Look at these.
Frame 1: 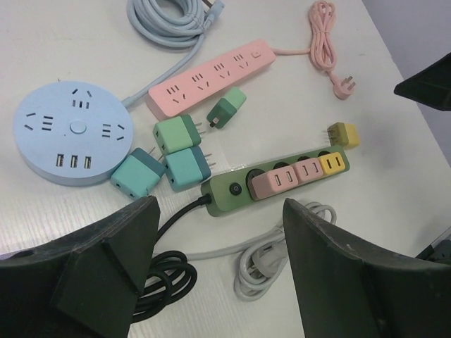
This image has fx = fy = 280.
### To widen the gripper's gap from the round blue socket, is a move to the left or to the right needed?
right

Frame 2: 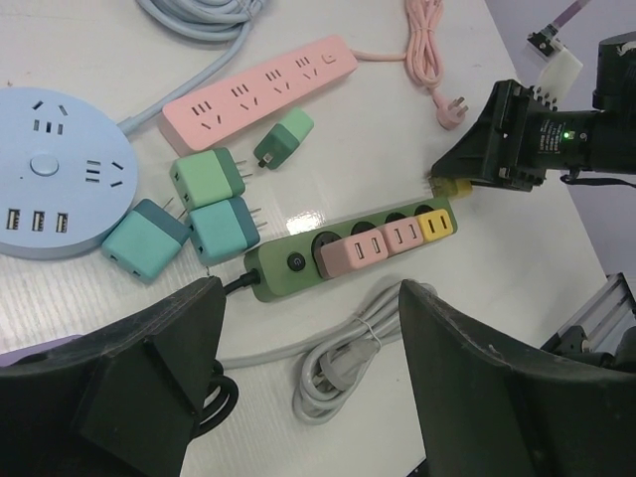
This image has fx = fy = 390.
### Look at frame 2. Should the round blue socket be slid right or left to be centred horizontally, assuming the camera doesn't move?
right

